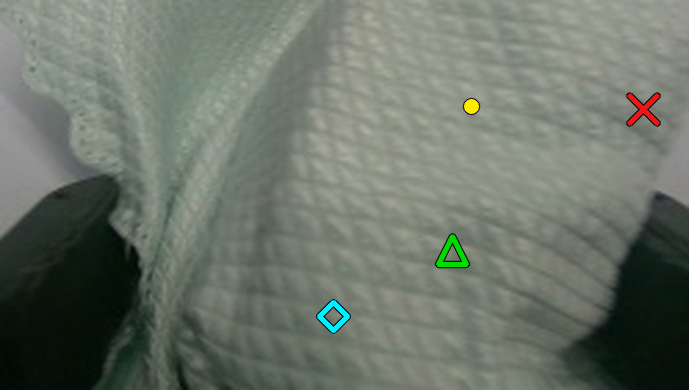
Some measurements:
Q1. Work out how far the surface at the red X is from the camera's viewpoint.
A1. around 7.6 centimeters

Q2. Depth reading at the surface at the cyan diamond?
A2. around 7.0 centimeters

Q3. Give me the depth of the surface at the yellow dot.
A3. around 7.6 centimeters

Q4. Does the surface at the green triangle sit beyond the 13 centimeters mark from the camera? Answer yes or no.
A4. no

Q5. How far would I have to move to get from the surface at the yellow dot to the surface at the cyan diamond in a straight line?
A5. around 3.1 centimeters

